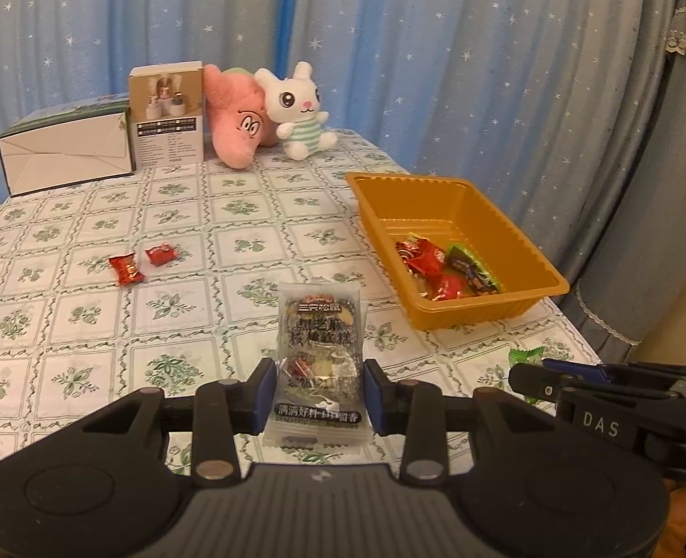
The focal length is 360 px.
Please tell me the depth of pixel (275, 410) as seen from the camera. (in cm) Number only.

13

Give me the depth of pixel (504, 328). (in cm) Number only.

39

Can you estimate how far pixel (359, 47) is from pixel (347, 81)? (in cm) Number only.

10

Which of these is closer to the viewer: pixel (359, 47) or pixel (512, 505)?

pixel (512, 505)

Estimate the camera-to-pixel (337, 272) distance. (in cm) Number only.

42

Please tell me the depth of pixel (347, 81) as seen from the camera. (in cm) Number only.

78

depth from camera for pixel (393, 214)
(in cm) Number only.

53

